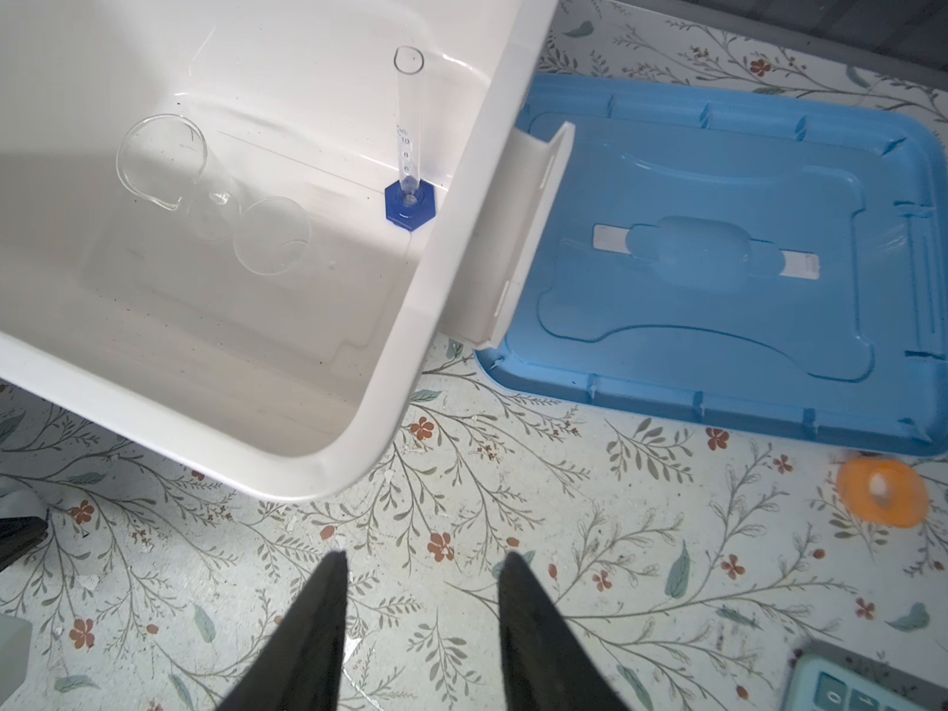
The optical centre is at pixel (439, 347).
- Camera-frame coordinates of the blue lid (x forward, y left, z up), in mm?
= 295, -236, 38
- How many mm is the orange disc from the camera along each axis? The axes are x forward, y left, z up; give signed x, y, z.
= 261, -299, -86
